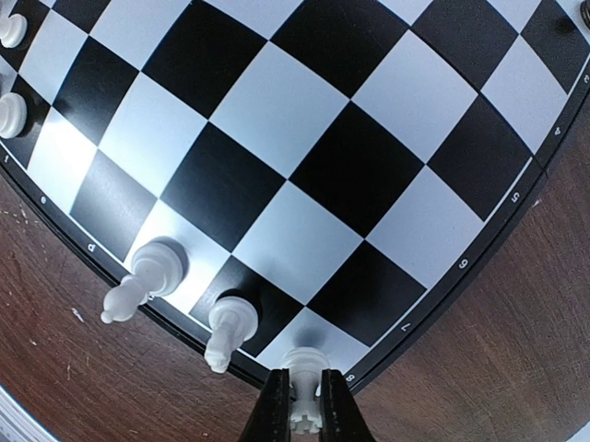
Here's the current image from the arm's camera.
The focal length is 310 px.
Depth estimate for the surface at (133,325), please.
5.2 inches.
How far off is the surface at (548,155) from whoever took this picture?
3.6 inches.
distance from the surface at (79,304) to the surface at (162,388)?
2.5 inches.
